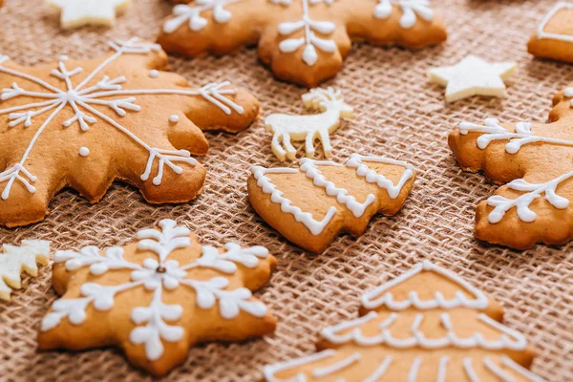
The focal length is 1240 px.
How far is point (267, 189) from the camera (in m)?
0.387
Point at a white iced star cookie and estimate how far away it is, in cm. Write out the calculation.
Position in the image: (473, 78)
Endpoints: (430, 80), (517, 71)
Size in pixels = sqrt((517 - 430)**2 + (80 - 71)**2) = 87 px
Physical size ~ 3.1 cm
Depth = focal length * physical size / size in pixels = 1240 * 3.1 / 87 = 44.2 cm
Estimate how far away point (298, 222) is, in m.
0.379
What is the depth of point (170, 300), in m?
0.355
